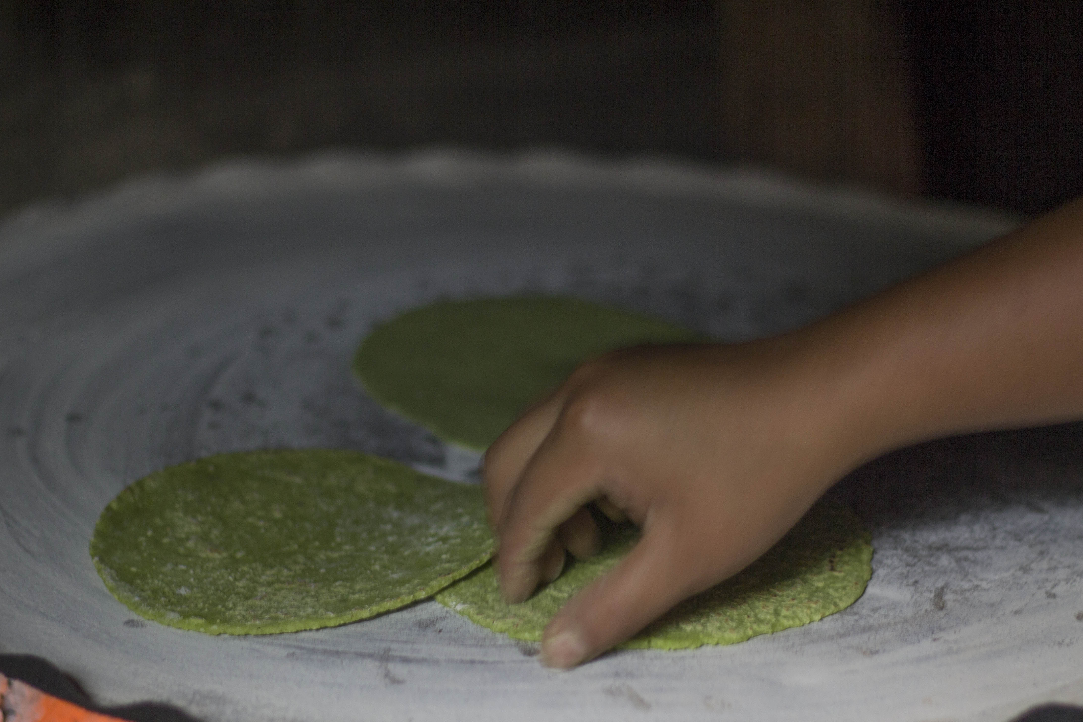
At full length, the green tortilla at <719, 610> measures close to 13.5 cm.
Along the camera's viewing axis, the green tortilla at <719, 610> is 48.0 cm out.
